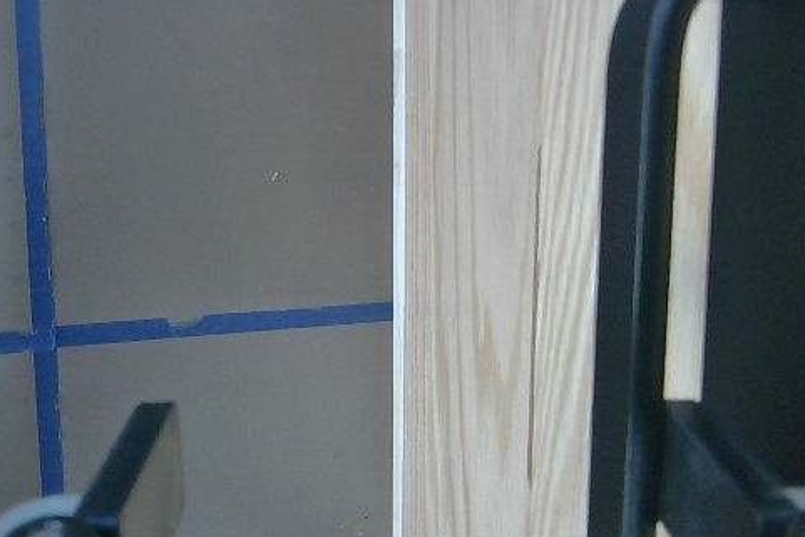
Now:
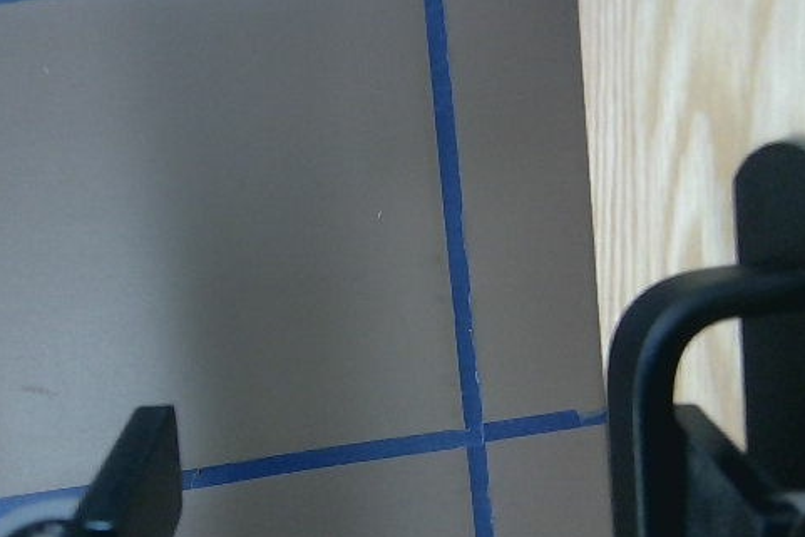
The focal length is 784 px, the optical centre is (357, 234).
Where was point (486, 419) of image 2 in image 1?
[58, 322]
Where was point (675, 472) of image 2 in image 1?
on the gripper
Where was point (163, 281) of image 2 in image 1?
out of view
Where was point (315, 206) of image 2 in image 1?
out of view
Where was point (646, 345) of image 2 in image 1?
moved
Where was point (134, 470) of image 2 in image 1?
on the gripper
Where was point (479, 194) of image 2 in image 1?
[63, 66]
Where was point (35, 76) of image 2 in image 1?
out of view
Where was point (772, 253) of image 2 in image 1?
moved
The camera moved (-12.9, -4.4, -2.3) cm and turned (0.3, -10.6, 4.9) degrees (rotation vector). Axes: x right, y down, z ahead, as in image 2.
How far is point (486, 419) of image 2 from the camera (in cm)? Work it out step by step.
Same point in image 1: (58, 322)
Lens distortion: small
With the camera's turn undone = (58, 322) rotated by (-0.3, 10.6, -4.9) degrees = (223, 340)
Shift in x = 223 - 486 = -263 px
Pixels from centre = 223 - 357 = -134 px
Depth = (focal length × move right - pixels from centre × move ahead) / shift = (784 × (-12.9) - (-134) × (-2.3)) / (-263) = (-10113.6 - 308.2) / (-263) = -10421.8 / (-263) = 39.6 cm
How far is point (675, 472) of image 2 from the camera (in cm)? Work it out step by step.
Same point in image 1: it moves with the camera, so can't triangulate
Estimated depth ≈ 13.4 cm
